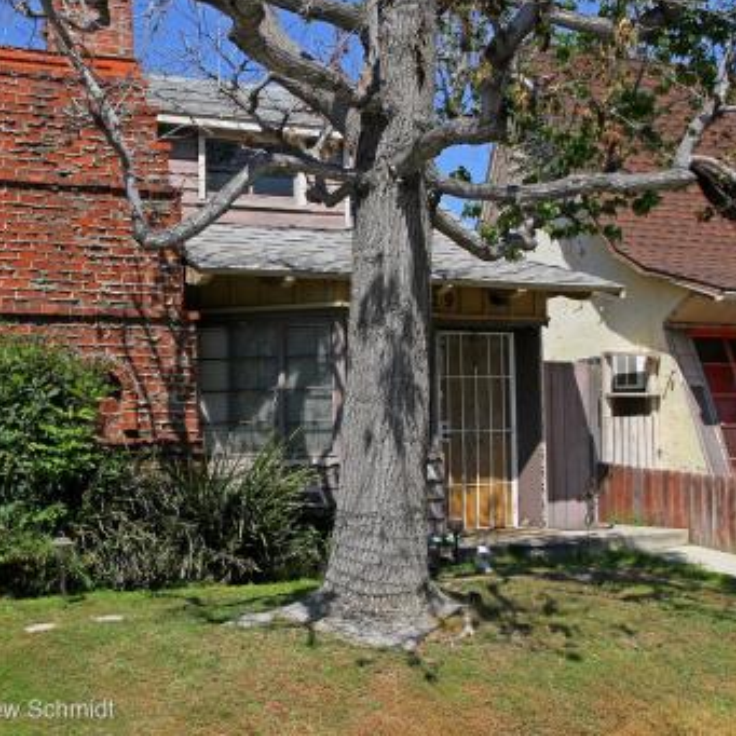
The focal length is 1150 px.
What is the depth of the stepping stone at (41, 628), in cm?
808.2
